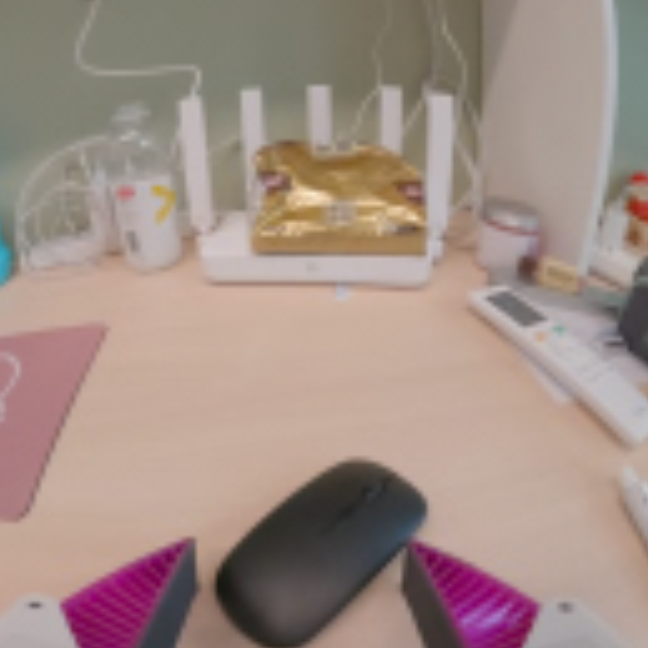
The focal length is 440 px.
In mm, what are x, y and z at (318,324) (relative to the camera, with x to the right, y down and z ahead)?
(-4, 0, 360)

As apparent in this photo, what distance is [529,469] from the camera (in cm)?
23.3

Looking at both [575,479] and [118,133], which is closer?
[575,479]

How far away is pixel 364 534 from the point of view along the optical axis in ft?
0.578

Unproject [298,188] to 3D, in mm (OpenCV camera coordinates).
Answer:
(-21, -125, 389)

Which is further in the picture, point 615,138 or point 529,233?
point 615,138

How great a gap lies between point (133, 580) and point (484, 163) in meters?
0.598

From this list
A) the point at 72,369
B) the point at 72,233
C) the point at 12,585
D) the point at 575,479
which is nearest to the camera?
the point at 12,585

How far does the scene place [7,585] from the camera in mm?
156

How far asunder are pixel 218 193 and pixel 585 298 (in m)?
0.446

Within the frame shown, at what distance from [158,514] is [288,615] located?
3.88 inches

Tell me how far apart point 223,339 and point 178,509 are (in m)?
0.161

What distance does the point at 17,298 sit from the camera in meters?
0.431

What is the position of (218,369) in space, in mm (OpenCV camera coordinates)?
(-76, 32, 312)

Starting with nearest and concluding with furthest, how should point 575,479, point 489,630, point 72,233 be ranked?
1. point 489,630
2. point 575,479
3. point 72,233

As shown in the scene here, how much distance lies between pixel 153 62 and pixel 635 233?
28.80 inches

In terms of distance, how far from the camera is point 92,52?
416 mm

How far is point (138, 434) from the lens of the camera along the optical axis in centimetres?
25.7

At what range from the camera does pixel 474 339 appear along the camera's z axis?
0.345 metres

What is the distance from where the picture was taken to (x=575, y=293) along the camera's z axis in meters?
0.380

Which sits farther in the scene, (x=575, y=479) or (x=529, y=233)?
(x=529, y=233)

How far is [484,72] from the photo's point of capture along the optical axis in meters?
0.494

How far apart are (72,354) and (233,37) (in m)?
0.412
